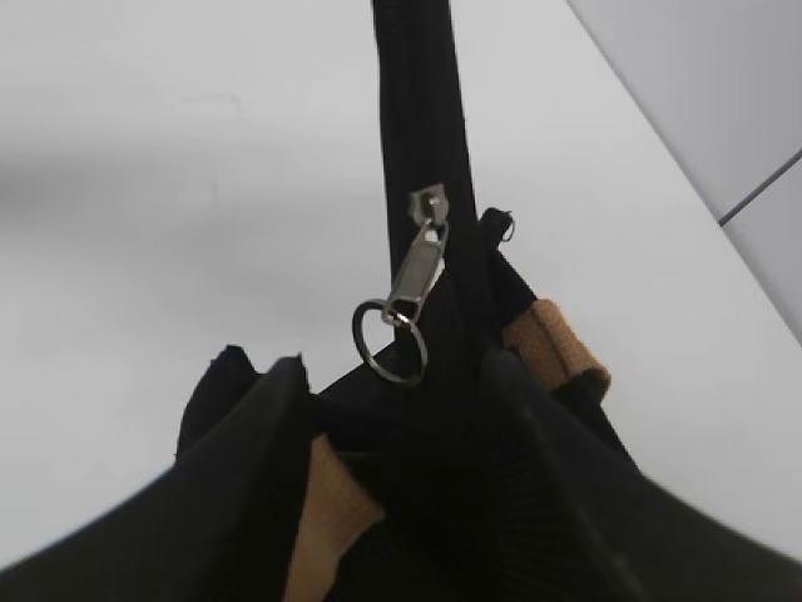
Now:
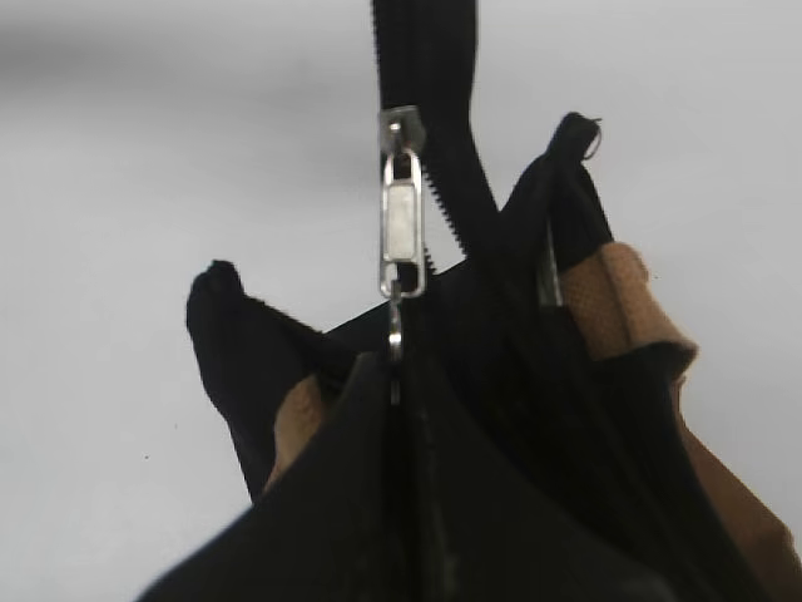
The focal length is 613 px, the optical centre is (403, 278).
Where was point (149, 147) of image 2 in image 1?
[59, 273]
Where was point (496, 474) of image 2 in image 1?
on the gripper
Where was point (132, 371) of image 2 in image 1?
[57, 502]
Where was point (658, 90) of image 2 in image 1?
[517, 192]
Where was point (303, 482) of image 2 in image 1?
on the gripper
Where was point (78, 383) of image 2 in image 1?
out of view
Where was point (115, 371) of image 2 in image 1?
[39, 505]
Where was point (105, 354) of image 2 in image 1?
[26, 487]
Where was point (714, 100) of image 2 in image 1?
[562, 197]
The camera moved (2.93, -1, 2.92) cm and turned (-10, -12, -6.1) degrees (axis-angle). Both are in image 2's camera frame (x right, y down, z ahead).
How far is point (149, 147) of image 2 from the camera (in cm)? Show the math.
In image 1: (59, 273)
Lens distortion: small
With the camera's turn undone = (59, 273) rotated by (10, 12, 6.1) degrees = (215, 142)
Disparity in x = 215 - 149 = 66 px
Pixels from centre = 215 - 403 = -188 px
Depth = (focal length * move right - pixels from centre * move ahead) / disparity = (613 * 2.93 - (-188) * 2.92) / 66 = (1796.09 - (-548.96)) / 66 = 2345.05 / 66 = 35.5 cm
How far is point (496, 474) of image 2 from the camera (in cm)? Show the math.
In image 1: it moves with the camera, so can't triangulate
Estimated depth ≈ 7.9 cm
